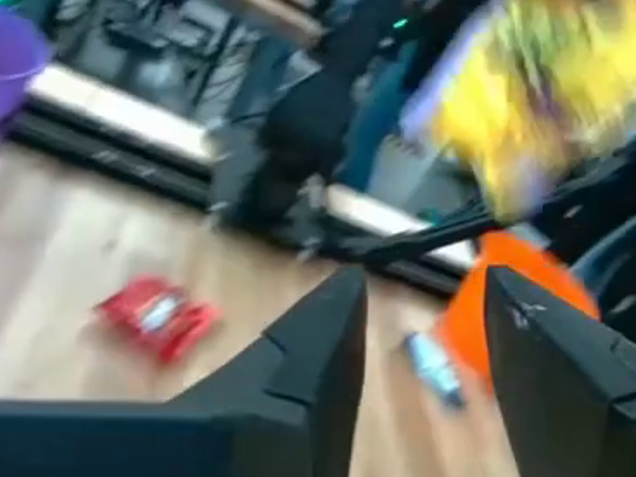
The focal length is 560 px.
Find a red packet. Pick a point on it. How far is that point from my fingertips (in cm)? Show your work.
Where the fingertips would meet: at (432, 294), depth ≈ 11.0 cm
Red packet: at (152, 311), depth ≈ 42.9 cm
Forward = object depth − fingertip depth = 42.9 − 11.0 = 31.9 cm
Right of the fingertips ≈ -18.5 cm
Down from the fingertips ≈ 6.9 cm
Straight-line distance = √(forward² + right² + down²) = √(31.9² + (-18.5)² + 6.9²) = 37.5 cm
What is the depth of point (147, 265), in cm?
48.3
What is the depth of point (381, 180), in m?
3.257
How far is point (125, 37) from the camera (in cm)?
244.0
